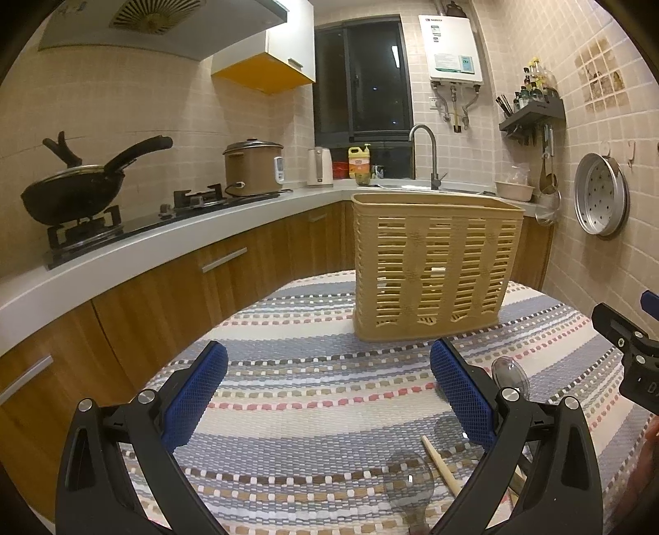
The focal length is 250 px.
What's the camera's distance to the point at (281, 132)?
1463 millimeters
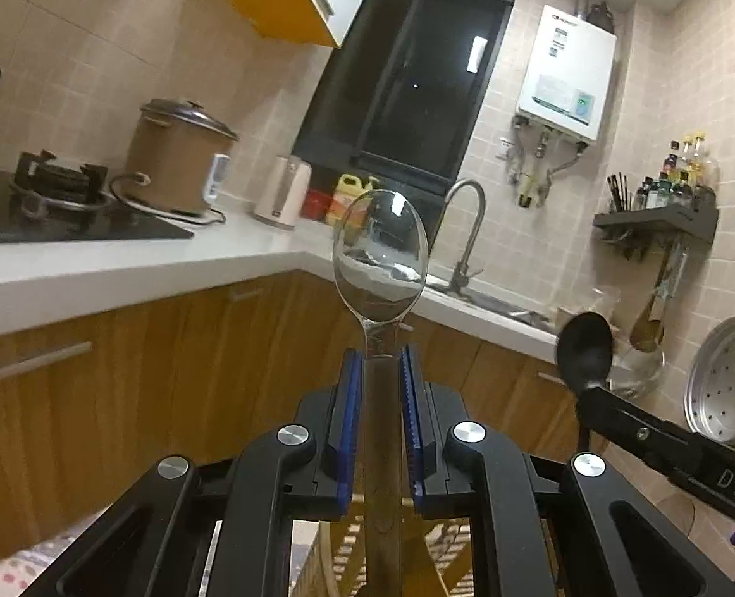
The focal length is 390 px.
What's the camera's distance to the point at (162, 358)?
561 millimeters
